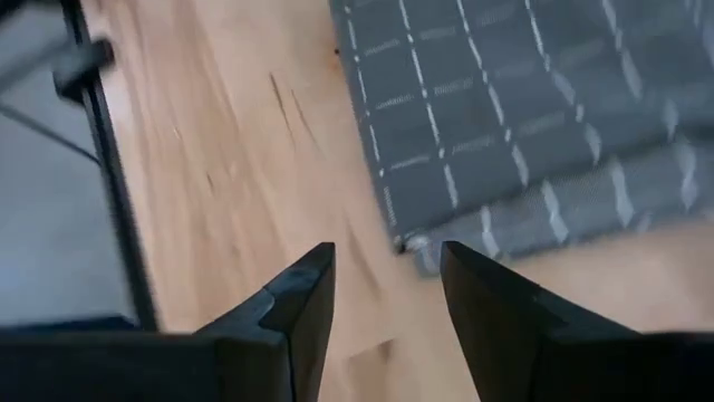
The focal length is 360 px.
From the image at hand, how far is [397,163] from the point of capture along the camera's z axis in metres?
0.179

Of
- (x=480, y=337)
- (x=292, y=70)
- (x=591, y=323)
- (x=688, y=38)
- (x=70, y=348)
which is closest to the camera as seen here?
(x=70, y=348)

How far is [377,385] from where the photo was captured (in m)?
0.192

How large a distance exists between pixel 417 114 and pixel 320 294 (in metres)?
0.127

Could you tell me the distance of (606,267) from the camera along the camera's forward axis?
0.574 feet

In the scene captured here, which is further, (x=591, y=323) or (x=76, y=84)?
(x=76, y=84)

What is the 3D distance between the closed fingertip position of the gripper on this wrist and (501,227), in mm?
77

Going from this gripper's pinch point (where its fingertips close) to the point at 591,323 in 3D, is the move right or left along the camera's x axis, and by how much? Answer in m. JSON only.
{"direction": "right", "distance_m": 0.030}

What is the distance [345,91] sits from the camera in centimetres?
23.2

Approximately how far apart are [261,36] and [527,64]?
179 millimetres

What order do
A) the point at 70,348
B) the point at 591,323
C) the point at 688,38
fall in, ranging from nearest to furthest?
the point at 70,348 → the point at 591,323 → the point at 688,38

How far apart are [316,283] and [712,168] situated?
188 millimetres

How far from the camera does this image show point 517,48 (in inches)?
7.04

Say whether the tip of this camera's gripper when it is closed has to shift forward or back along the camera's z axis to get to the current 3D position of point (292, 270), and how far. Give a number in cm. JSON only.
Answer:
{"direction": "back", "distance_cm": 2.6}

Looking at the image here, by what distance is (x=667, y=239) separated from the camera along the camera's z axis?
0.171 m

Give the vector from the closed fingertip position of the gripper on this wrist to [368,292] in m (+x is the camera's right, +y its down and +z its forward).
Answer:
(-0.003, 0.032, 0.094)

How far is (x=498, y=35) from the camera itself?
18.3cm

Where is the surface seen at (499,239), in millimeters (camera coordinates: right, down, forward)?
(65, 17, 162)

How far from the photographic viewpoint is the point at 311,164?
0.748 feet

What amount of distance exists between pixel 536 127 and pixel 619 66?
4.7 cm

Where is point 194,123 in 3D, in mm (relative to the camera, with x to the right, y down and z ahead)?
(-115, -56, 259)

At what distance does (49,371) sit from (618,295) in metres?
0.209

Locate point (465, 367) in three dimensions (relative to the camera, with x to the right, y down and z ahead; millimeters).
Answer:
(56, 84, 182)

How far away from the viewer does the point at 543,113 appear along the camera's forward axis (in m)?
0.168

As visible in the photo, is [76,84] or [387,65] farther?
[76,84]

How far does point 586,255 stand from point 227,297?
0.666ft
